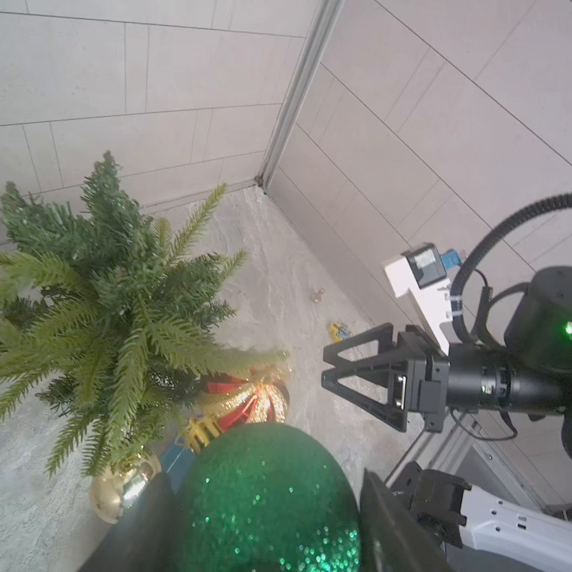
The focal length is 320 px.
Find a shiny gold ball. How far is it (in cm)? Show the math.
Location: (115, 489)
Edge pixels: (94, 510), (142, 458)
Size in pixels = √((142 - 94)² + (510 - 458)²) = 71 px
Physical size ≈ 5.6 cm
Distance = focal length × physical size / size in pixels = 320 × 5.6 / 71 = 25.2 cm
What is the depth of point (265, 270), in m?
0.742
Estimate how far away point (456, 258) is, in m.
0.287
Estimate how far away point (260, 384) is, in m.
0.239
